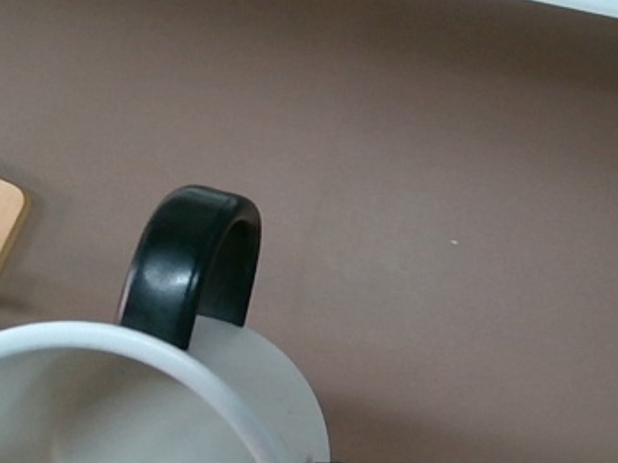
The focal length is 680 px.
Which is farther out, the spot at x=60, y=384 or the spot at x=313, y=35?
Probably the spot at x=313, y=35.
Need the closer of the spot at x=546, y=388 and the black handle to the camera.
The black handle is nearer.
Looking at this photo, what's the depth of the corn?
I can't tell, because I don't see any corn.
